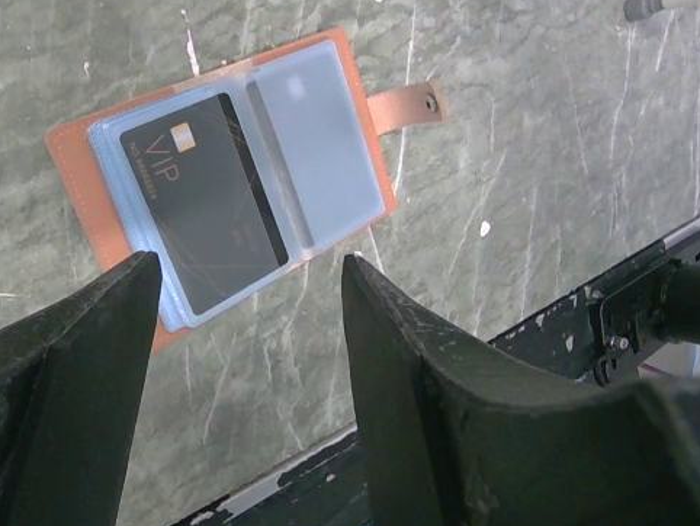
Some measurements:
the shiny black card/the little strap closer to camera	the shiny black card
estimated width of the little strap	21 mm
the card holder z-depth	227 mm
